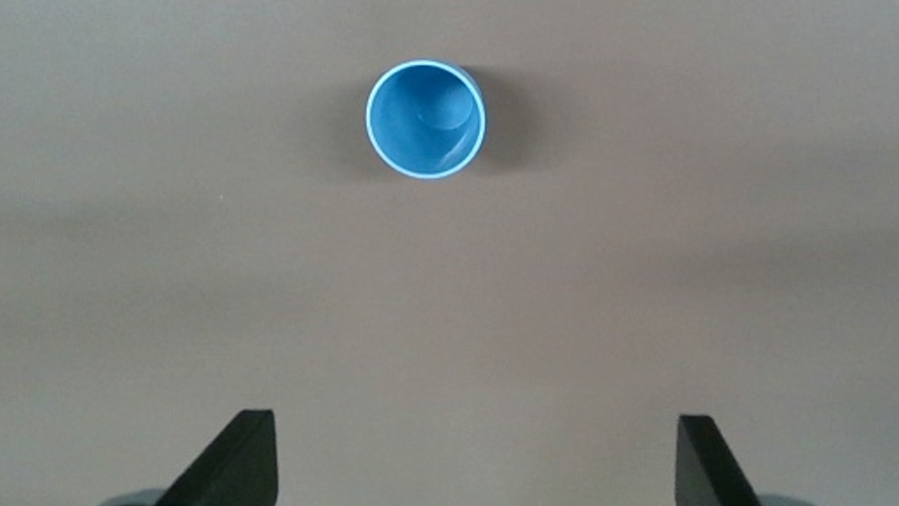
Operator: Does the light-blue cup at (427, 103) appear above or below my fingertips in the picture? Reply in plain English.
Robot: The light-blue cup at (427, 103) appears above the fingertips in the picture.
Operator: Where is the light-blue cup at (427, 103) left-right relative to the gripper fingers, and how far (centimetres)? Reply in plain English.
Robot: For the fingers to line up with the light-blue cup at (427, 103), the hand should shift 6.7 centimetres left.
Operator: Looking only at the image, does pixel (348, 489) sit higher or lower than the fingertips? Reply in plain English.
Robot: Pixel (348, 489) is lower in the image.
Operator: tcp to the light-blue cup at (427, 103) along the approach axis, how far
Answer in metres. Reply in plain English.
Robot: To be level with the light-blue cup at (427, 103), the gripper must still advance 0.403 metres.
